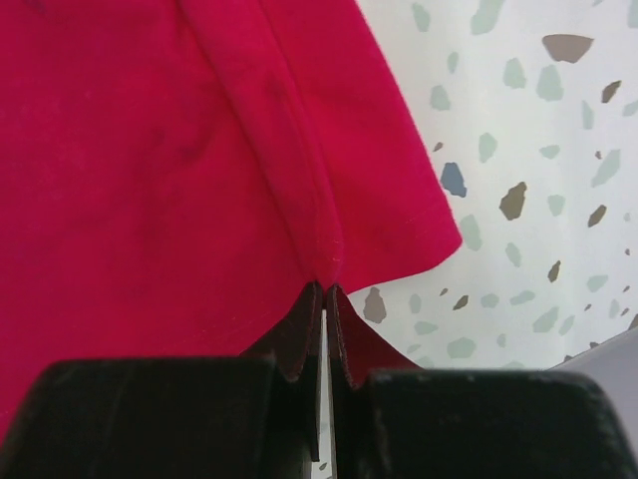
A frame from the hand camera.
Compared with point (x=421, y=99), is point (x=134, y=156) farther from the camera?
Answer:
no
Please tell me the depth of point (x=490, y=78) as seen from the camera. A rough figure will do. Write numbers in words.
Answer:
seventeen centimetres
What is the distance between the camera and point (x=623, y=299)? A rough figure will do. Write numbers in words.
Answer:
twenty-five centimetres
From this vantage point, how far off is point (x=98, y=339)? A rough figure will do. Write numbers in words.
Answer:
seventeen centimetres
How much is the distance from point (x=98, y=339) to point (x=623, y=299)? A rough figure will do. Write numbers in words.
Answer:
thirty centimetres
12 centimetres: is point (x=169, y=320) farther than that from the camera?
Answer:
yes
Estimate the distance that separates point (x=147, y=242) and point (x=490, y=78). A rough figure will do. Write numbers in words.
Answer:
sixteen centimetres
